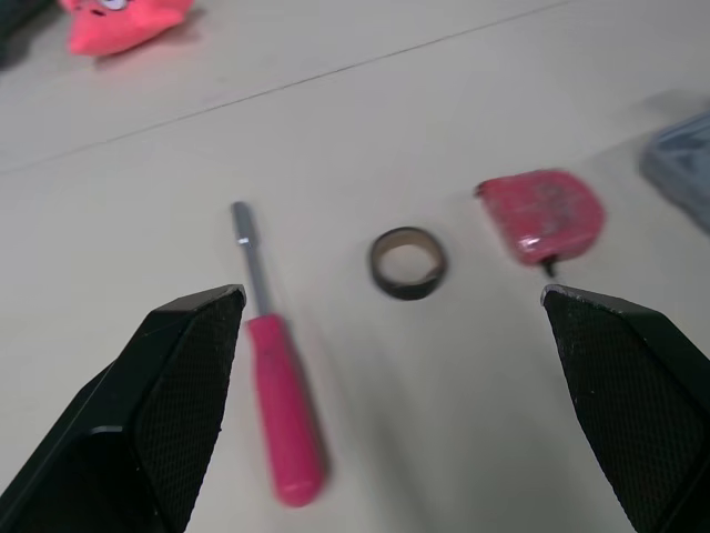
### How far should the jaws open to grab the black tape roll at x=407, y=235, in cm?
Approximately 4.2 cm

### Please report the distance between the lens and the black tape roll at x=407, y=235. Use cm.
Approximately 24.8 cm

